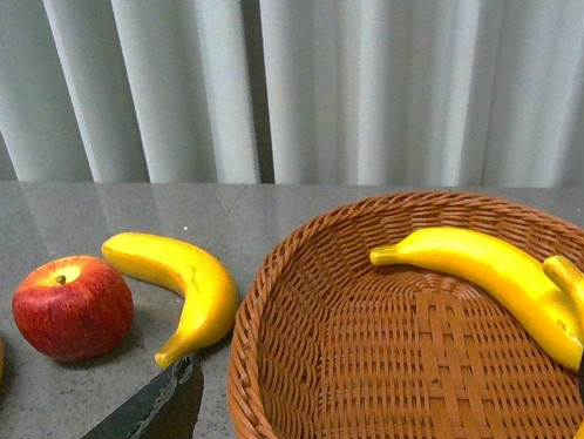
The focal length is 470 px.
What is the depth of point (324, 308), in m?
0.354
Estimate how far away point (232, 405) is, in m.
0.212
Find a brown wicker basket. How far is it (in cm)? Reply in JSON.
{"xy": [399, 406], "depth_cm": 28.0}
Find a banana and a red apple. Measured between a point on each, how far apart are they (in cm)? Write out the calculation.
Banana: pixel (167, 262), depth ≈ 38.7 cm
Red apple: pixel (73, 306), depth ≈ 30.1 cm
Offset across the image ≈ 4.2 cm
Depth offset = 38.7 - 30.1 = 8.6 cm
Total distance = √(offset across the image² + depth offset²) = √(4.2² + 8.6²) = 9.6 cm
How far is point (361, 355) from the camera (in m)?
0.319
